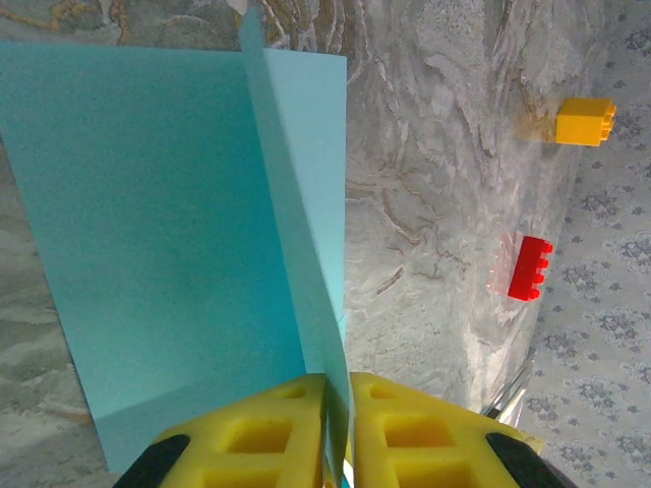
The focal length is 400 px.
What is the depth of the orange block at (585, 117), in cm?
38.3
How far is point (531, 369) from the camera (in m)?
0.665
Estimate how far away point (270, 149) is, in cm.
11.0
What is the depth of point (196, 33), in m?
0.094
